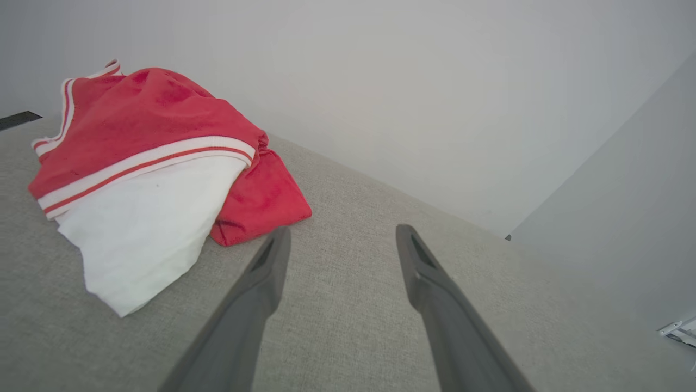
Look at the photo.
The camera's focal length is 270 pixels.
(1) Estimate depth: the spot at (516, 250).
Solution: approx. 17.0 in
(2) Which is farther from the spot the photo was taken from, the spot at (122, 178) or the spot at (389, 121)?
Solution: the spot at (389, 121)
(3) Which of the spot at (541, 365) and the spot at (452, 27) is at the greater distance from the camera?
Solution: the spot at (452, 27)
(4) Estimate the distance from the camera to the spot at (547, 135).
Solution: approx. 24.1 in
(5) Looking at this photo, what's the depth of the spot at (504, 268)?
Solution: approx. 14.6 in
(6) Could you tell me how far apart the spot at (122, 178) and the spot at (504, 268) really are?
Solution: approx. 17.4 in
